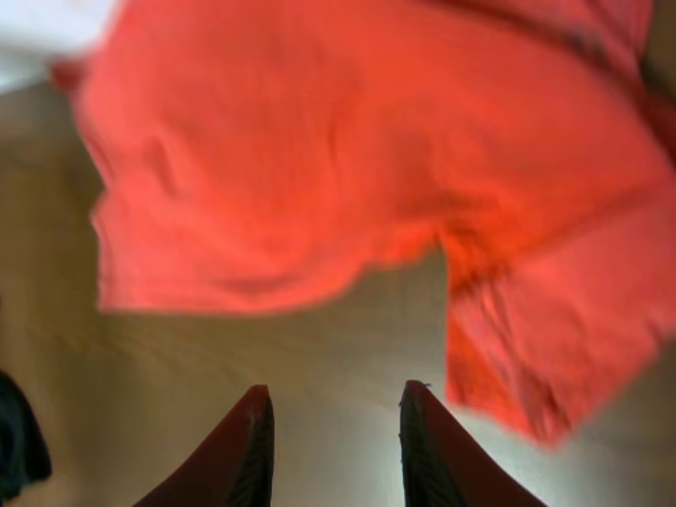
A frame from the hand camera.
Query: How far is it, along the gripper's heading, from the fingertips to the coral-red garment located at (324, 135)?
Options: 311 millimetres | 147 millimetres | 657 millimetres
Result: 311 millimetres
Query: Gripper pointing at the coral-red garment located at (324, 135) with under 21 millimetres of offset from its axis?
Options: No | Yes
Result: Yes
